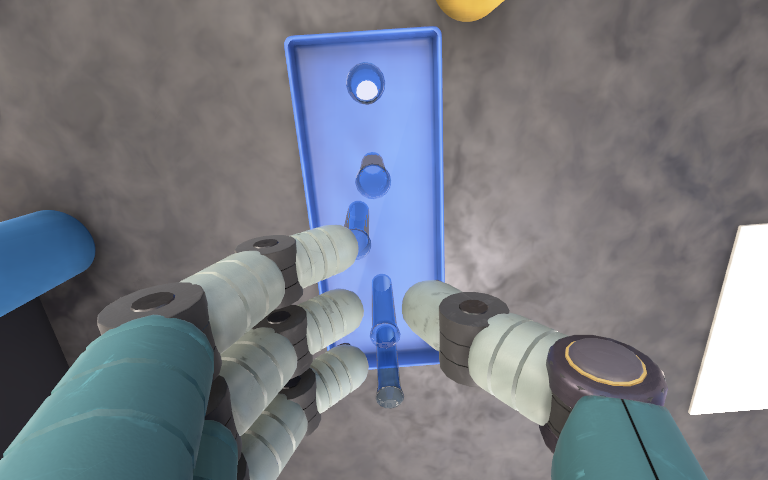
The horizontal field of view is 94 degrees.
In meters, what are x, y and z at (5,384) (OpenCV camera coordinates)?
(-0.396, 0.151, 0.378)

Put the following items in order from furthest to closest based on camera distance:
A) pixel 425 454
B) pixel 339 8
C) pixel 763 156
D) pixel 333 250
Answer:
pixel 425 454 > pixel 763 156 > pixel 339 8 > pixel 333 250

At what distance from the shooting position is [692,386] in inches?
19.68

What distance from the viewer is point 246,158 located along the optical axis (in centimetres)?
37.8

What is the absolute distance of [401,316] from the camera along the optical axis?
17.42 inches

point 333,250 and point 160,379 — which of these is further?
point 333,250

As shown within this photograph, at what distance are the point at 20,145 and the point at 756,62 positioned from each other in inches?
29.47

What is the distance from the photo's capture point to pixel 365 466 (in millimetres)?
528

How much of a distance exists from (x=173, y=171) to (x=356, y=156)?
0.19 metres

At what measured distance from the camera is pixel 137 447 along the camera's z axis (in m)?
0.06

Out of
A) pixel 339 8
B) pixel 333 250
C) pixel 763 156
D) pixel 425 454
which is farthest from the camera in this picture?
pixel 425 454

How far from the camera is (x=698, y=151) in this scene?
39.2 centimetres

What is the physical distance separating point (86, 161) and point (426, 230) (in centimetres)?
36.4

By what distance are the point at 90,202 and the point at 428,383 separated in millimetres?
450

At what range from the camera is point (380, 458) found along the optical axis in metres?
0.52

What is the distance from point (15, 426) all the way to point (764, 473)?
3.328ft

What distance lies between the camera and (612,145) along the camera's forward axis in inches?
15.22

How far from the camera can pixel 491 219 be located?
0.41m

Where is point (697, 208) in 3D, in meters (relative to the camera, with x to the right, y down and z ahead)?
(0.359, -0.036, 0.414)

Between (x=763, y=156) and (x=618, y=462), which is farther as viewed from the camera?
(x=763, y=156)

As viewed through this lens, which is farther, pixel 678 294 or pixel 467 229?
pixel 678 294

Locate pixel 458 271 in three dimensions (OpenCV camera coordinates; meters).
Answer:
(0.089, 0.037, 0.429)

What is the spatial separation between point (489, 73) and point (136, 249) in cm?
42.5
